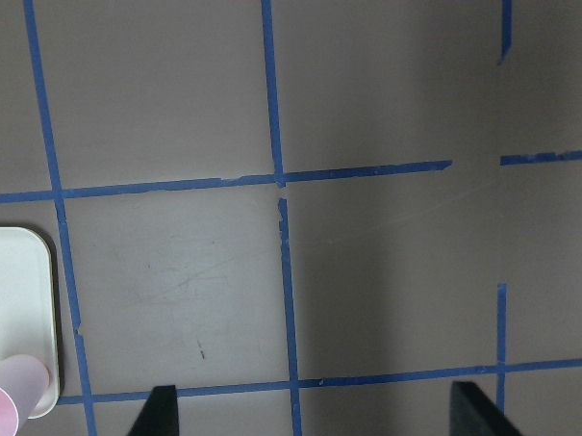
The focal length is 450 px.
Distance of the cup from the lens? The camera sees the cup at a depth of 17.3 in.
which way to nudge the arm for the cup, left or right The side of the gripper that the cup is on is the left.
